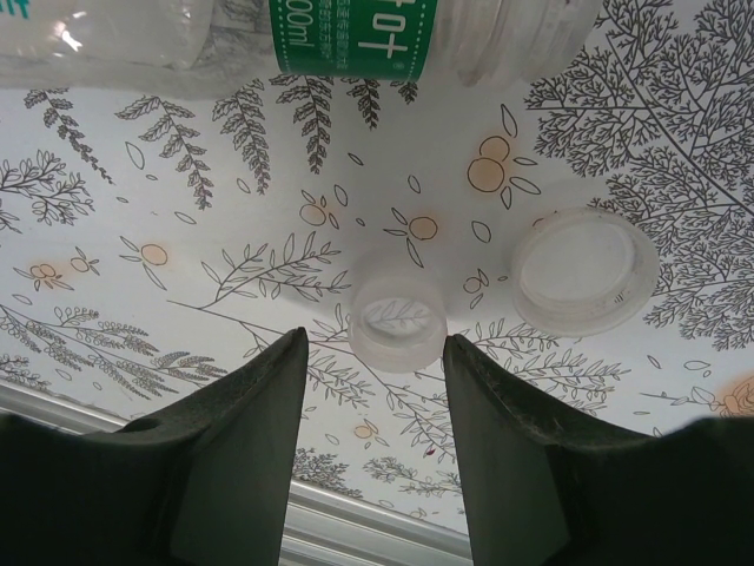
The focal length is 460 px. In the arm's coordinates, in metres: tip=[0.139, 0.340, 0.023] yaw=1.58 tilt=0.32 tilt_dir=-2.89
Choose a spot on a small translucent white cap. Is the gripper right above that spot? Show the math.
Small translucent white cap: pixel (398, 320)
Spot straight below the gripper: (377, 318)
Gap right in the image ≈ 0.007 m
Gap up in the image ≈ 0.000 m
Image right, in the arm's axes = (cos(yaw), sin(yaw)) = (cos(1.58), sin(1.58)) = (-0.009, 1.000)
Image up, in the arm's axes = (-sin(yaw), cos(yaw)) = (-1.000, -0.009)
Move = gap right · image right + gap up · image up = 0.007 · (-0.009, 1.000) + 0.000 · (-1.000, -0.009) = (0.000, 0.007) m
New position = tip + move = (0.139, 0.340) + (0.000, 0.007) = (0.139, 0.347) m
Length of the move = √(0.000² + 0.007²) = 0.007 m
Lined up (within 0.02 m)? 0.007 < 0.02, so yes
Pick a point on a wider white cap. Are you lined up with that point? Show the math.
Wider white cap: pixel (586, 269)
Spot straight below the gripper: (377, 318)
Gap right in the image ≈ 0.064 m
Gap up in the image ≈ 0.024 m
Image right, in the arm's axes = (cos(yaw), sin(yaw)) = (cos(1.58), sin(1.58)) = (-0.009, 1.000)
Image up, in the arm's axes = (-sin(yaw), cos(yaw)) = (-1.000, -0.009)
Move = gap right · image right + gap up · image up = 0.064 · (-0.009, 1.000) + 0.024 · (-1.000, -0.009) = (-0.025, 0.064) m
New position = tip + move = (0.139, 0.340) + (-0.025, 0.064) = (0.114, 0.404) m
Length of the move = √((-0.025)² + 0.064²) = 0.069 m
Lined up (within 0.02 m)? 0.069 ≥ 0.02, so no
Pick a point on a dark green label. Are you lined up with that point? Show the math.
Dark green label: pixel (354, 33)
Spot straight below the gripper: (377, 318)
Gap right in the image ≈ 0.000 m
Gap up in the image ≈ 0.090 m
Image right, in the arm's axes = (cos(yaw), sin(yaw)) = (cos(1.58), sin(1.58)) = (-0.009, 1.000)
Image up, in the arm's axes = (-sin(yaw), cos(yaw)) = (-1.000, -0.009)
Move = gap right · image right + gap up · image up = 0.000 · (-0.009, 1.000) + 0.090 · (-1.000, -0.009) = (-0.090, -0.001) m
New position = tip + move = (0.139, 0.340) + (-0.090, -0.001) = (0.049, 0.339) m
Length of the move = √((-0.090)² + (-0.001)²) = 0.090 m
Lined up (within 0.02 m)? 0.090 ≥ 0.02, so no
